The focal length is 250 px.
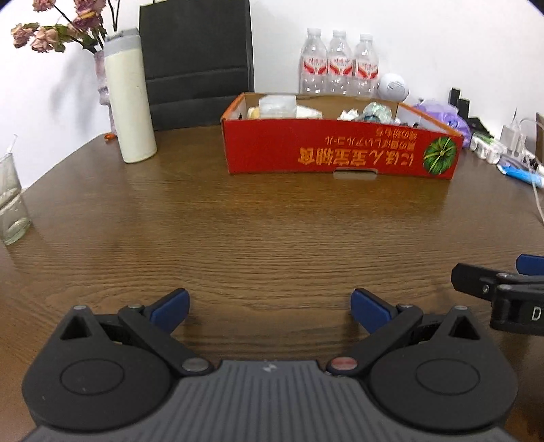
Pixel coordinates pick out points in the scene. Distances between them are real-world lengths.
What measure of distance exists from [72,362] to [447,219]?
311 millimetres

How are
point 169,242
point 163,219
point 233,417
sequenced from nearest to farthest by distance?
point 233,417, point 169,242, point 163,219

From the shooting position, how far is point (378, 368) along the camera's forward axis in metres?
0.054

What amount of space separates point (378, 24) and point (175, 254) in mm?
683

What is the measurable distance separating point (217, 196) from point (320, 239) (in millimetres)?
123

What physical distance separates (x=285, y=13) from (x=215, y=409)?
68.6 centimetres

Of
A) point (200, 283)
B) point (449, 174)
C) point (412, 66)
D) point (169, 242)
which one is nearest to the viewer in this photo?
point (200, 283)

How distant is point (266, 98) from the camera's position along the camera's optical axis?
0.309 metres

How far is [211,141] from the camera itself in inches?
16.42

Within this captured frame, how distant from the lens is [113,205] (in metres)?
0.263

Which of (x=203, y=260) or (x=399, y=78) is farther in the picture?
(x=399, y=78)

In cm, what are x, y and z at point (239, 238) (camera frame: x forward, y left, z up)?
(21.2, 2.7, -0.9)

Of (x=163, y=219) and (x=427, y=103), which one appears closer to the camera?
(x=163, y=219)

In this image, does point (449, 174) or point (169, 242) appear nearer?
point (169, 242)

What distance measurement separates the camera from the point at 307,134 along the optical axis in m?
0.272

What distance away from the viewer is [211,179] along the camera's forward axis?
30.1cm

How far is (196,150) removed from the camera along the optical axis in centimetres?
38.7

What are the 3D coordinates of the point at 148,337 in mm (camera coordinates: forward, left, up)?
(70, 40, -35)

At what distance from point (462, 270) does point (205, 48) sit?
55.7 centimetres

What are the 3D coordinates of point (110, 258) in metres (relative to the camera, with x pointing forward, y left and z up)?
(0.193, 0.144, -0.027)

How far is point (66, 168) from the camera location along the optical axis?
39.2 centimetres

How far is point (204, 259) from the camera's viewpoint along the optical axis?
0.637 ft

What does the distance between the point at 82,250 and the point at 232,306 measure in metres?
0.170
